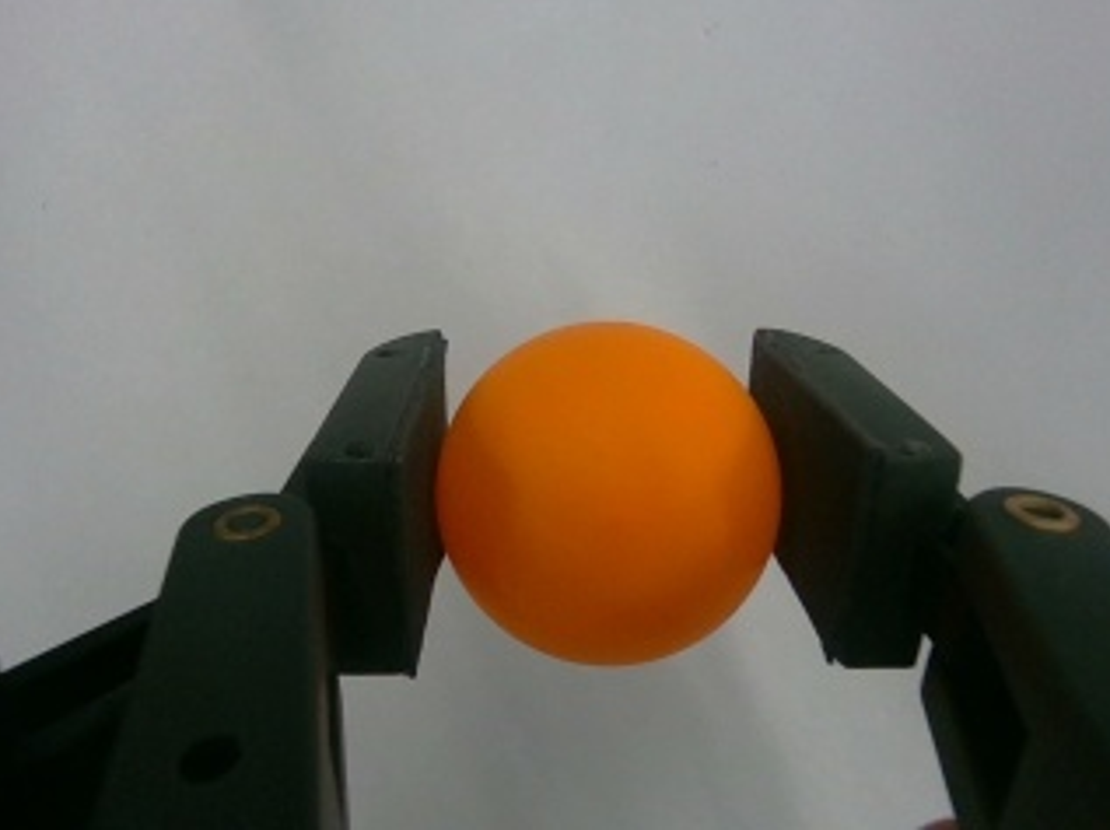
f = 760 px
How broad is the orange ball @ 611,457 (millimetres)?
About 42 mm.
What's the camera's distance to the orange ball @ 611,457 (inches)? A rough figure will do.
Maybe 3 in.
